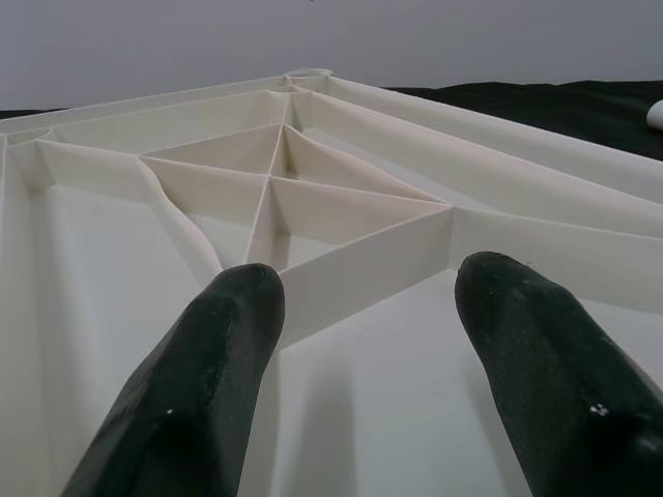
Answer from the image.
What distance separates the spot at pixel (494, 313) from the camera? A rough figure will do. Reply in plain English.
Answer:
The range from the camera to the spot at pixel (494, 313) is 3 inches.
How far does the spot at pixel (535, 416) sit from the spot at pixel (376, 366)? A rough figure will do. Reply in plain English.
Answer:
The estimated distance from the spot at pixel (535, 416) to the spot at pixel (376, 366) is 3 inches.
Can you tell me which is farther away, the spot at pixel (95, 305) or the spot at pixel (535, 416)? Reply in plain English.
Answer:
In this photo, of the spot at pixel (95, 305) and the spot at pixel (535, 416), the more distant one is the spot at pixel (95, 305).
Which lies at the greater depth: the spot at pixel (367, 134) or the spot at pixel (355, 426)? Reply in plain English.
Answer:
Out of the spot at pixel (367, 134) and the spot at pixel (355, 426), the one further from the camera is the spot at pixel (367, 134).
